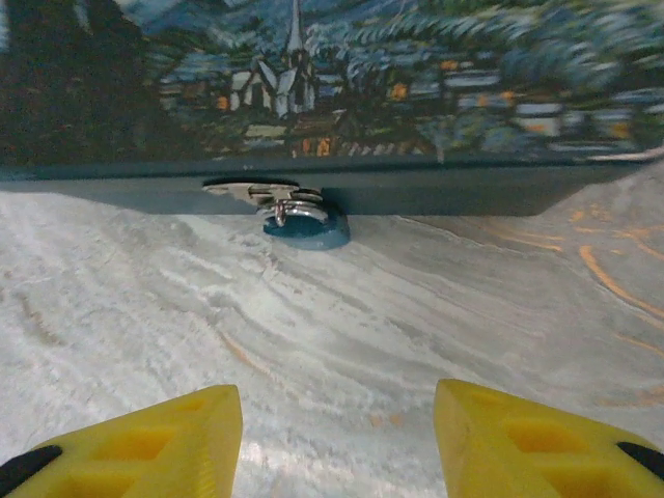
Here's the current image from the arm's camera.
Is point (528,306) further away from the camera than point (217,136)? True or false?
True.
Tell me whether point (537,142) is closer to the camera than point (431,236). True or false?
True.
What distance separates point (354,237) from the camera?
Approx. 6.0 inches.
If I drew a straight line from point (354,237) to point (557,135), how long would it be?
Approx. 3.6 inches.
please estimate depth for point (98,119)
Approx. 3.5 inches.
